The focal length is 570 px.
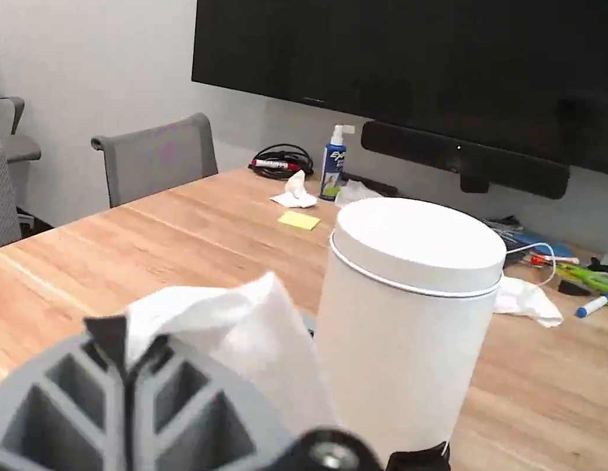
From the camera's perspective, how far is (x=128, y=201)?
4.341ft

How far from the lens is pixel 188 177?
154.7 centimetres

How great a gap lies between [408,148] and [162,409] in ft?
4.522

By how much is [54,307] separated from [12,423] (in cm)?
80.9

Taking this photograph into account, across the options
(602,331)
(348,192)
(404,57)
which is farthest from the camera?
(348,192)

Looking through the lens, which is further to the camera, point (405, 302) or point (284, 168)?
point (284, 168)

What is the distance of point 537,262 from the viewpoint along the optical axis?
1.282m

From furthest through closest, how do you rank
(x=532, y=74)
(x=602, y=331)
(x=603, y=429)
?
(x=532, y=74) → (x=602, y=331) → (x=603, y=429)

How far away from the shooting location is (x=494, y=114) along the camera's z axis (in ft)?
4.342

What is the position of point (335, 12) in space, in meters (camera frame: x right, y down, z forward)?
(0.096, -0.550, 1.427)

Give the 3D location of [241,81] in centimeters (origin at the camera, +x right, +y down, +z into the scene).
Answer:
(-15.6, -43.8, 161.7)

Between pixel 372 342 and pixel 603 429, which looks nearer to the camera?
pixel 372 342

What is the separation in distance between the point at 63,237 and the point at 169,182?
475mm

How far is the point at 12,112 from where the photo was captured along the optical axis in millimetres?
2321

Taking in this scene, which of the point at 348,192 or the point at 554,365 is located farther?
the point at 348,192

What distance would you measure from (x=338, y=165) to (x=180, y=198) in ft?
1.308

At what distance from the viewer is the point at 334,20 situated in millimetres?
1436

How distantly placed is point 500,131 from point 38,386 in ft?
4.425

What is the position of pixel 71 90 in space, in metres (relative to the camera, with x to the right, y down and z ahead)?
(-0.924, -0.601, 2.190)

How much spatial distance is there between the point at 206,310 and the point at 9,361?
2.239 ft

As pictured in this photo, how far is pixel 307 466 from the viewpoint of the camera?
7.9 centimetres

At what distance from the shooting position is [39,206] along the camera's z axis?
250.4cm

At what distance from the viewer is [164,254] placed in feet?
3.472
